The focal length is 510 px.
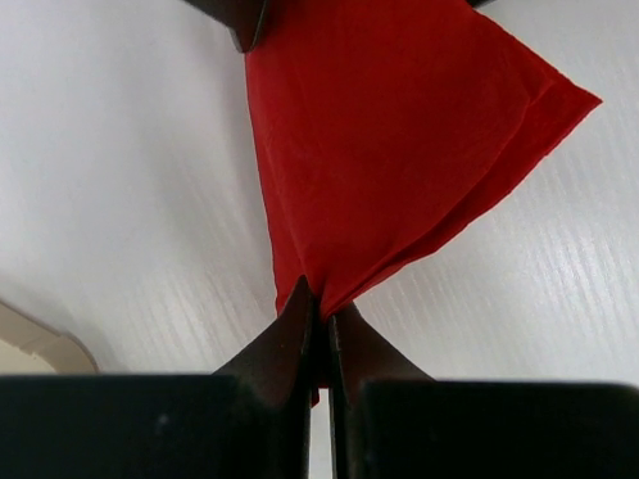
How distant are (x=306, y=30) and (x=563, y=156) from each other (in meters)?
0.099

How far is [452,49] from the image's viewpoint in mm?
115

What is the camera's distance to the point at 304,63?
13.2 cm

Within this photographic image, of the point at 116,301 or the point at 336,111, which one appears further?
the point at 116,301

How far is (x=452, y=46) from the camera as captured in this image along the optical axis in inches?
4.51

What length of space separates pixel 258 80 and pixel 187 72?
0.050 m

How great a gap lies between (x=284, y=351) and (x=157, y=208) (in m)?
0.107

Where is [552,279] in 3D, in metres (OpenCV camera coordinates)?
(0.082, 0.014, 0.175)

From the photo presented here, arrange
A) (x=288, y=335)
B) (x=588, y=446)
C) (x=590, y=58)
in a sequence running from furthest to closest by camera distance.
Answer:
(x=590, y=58) > (x=288, y=335) > (x=588, y=446)

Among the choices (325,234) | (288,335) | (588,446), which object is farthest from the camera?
(325,234)

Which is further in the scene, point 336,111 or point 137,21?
point 137,21

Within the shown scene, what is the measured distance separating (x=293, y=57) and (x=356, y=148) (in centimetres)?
3.2

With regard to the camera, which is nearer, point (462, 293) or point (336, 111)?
point (336, 111)

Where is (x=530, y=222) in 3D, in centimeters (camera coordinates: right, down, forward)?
(7.4, -0.6, 17.3)

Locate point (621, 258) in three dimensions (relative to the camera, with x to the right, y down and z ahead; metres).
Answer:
(0.106, 0.007, 0.172)

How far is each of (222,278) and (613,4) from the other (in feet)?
0.536

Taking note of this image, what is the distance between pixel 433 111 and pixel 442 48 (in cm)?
1.5

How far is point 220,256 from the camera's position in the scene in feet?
0.597

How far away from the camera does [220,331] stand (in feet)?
0.606

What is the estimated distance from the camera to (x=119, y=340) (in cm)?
18.8

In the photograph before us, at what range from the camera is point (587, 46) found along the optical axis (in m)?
0.166

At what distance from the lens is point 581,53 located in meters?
0.166

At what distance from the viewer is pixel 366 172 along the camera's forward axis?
123mm
